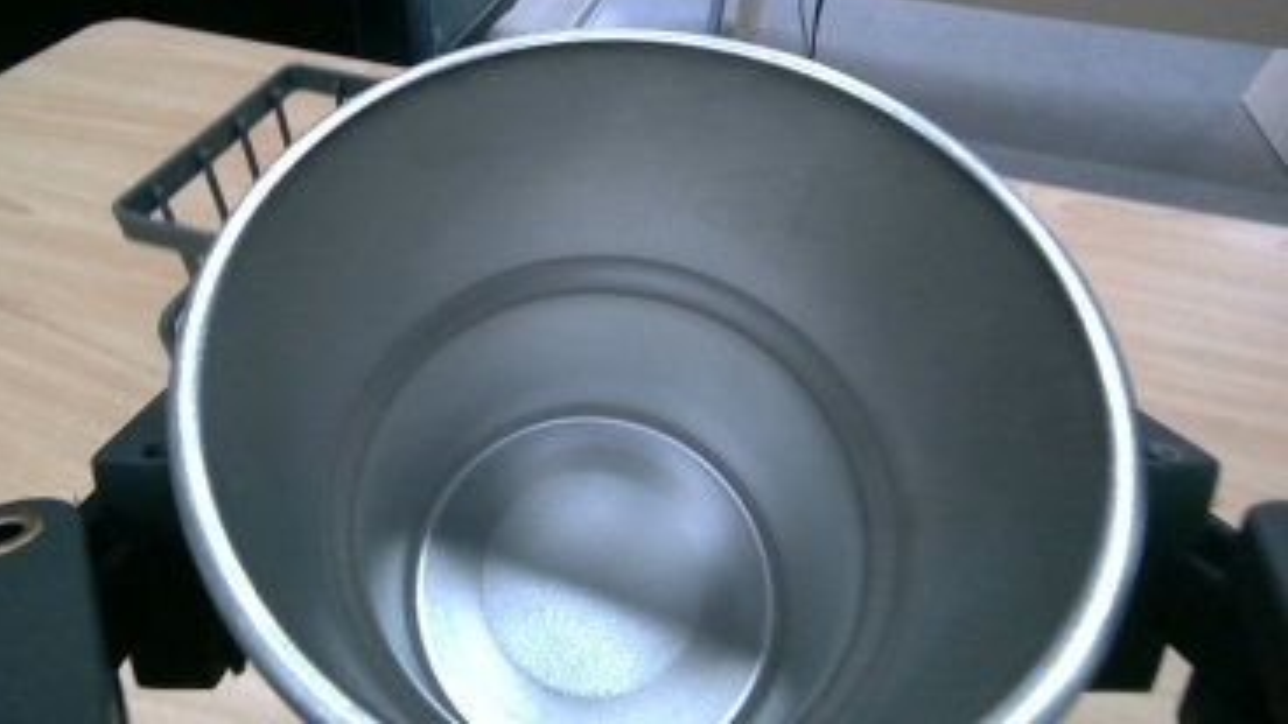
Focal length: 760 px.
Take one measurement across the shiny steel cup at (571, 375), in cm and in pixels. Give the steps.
Real size ~ 6.8 cm
Edges: (176, 375), (1121, 375)
Size in the image = 1121 - 176 = 945 px
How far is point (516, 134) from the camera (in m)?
0.08
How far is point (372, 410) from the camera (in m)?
0.09
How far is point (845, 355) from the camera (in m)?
0.08
